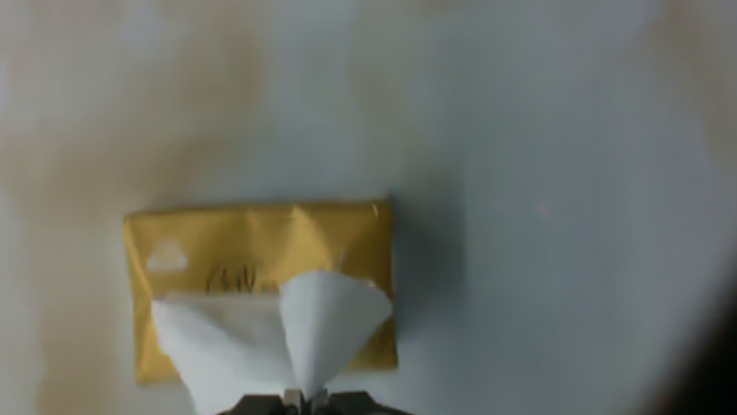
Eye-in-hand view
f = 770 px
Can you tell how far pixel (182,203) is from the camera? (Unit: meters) Approx. 0.421 meters.
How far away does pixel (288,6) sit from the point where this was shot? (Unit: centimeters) Approx. 41.1 centimeters.
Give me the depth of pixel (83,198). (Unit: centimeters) Approx. 41.6 centimeters.
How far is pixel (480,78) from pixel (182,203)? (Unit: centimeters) Approx. 17.6 centimeters.
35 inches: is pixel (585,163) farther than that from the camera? No.
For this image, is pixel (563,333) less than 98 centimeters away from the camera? Yes.
